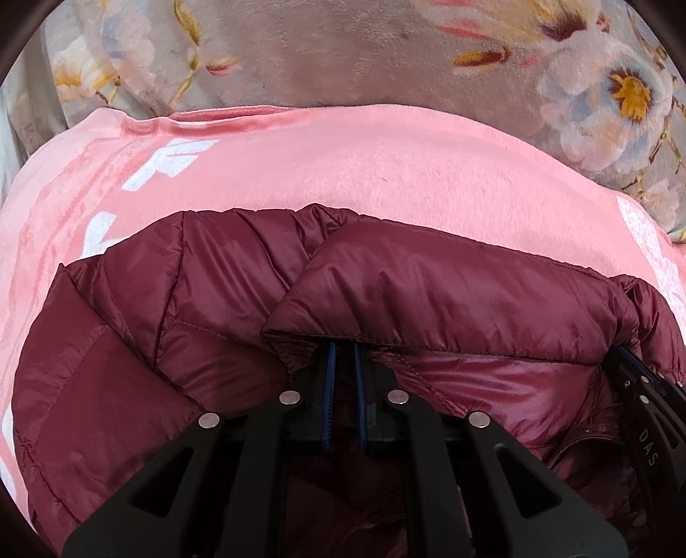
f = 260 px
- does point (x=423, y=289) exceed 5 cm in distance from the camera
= Yes
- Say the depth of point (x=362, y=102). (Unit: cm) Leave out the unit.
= 23.0
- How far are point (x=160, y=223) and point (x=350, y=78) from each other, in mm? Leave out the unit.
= 215
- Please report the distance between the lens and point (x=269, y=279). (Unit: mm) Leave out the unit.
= 114
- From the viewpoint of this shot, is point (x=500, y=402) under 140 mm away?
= Yes
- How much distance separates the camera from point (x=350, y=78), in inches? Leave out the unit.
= 8.0
